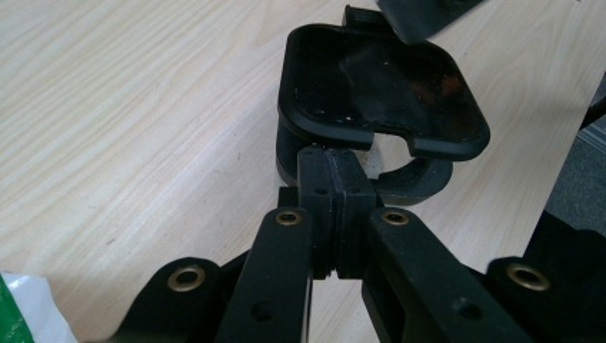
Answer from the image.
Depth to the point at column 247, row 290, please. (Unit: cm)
5.3

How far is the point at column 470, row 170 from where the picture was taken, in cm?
22.4

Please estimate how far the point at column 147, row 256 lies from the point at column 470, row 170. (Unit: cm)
22.3

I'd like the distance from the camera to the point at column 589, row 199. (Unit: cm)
94.0

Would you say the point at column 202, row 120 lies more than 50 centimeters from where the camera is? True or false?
false

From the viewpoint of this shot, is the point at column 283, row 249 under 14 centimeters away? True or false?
true

